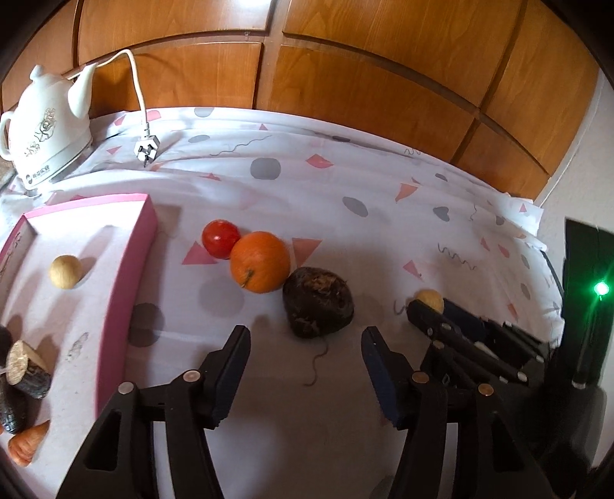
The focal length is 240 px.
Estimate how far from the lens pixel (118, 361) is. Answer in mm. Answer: about 94 millimeters
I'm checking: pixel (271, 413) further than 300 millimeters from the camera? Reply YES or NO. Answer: NO
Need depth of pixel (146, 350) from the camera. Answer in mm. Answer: about 112 millimeters
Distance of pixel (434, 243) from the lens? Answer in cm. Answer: about 24.3 centimeters
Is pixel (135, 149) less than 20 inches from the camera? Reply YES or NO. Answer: YES
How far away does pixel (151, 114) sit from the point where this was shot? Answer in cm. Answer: about 24.7 centimeters
